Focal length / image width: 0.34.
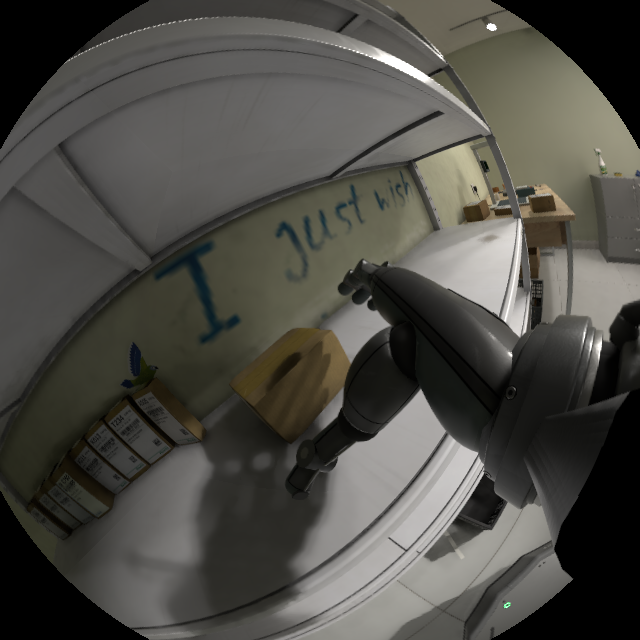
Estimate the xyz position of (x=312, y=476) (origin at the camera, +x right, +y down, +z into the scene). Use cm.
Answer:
(-0.5, 10.0, 11.4)

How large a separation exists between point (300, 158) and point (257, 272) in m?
0.250

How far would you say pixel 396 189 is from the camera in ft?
2.229

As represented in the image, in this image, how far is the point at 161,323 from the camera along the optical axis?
0.349 m

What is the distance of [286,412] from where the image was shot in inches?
9.60

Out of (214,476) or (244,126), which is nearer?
(244,126)

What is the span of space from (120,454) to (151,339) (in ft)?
0.911

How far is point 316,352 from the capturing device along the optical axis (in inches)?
10.77

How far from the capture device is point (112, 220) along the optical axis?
0.400ft

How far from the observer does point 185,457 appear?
300 millimetres

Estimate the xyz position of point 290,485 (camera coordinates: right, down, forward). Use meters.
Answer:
(-0.019, 0.108, 0.113)

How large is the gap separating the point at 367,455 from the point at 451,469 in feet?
1.082

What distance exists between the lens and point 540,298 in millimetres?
1089

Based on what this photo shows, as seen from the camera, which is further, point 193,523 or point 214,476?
point 214,476

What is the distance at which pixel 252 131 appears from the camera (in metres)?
0.152

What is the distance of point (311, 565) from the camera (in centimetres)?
10.0

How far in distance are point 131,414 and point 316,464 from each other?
0.421 metres

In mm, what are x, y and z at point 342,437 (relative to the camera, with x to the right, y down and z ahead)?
(13, 67, 112)

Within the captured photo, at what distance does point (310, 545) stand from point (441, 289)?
0.226 metres

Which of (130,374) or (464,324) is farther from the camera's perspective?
(130,374)

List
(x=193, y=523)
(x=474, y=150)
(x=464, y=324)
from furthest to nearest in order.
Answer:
1. (x=474, y=150)
2. (x=193, y=523)
3. (x=464, y=324)

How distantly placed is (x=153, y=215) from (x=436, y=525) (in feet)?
2.223

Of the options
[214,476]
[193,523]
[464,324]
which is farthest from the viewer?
[214,476]
